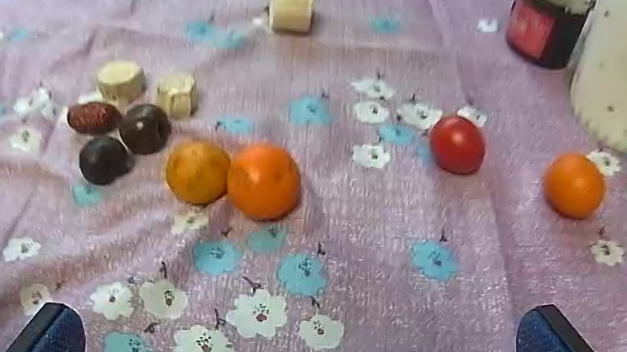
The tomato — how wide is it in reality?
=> 3.2 cm
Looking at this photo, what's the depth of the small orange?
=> 24.3 cm
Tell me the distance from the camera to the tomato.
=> 26.3 cm
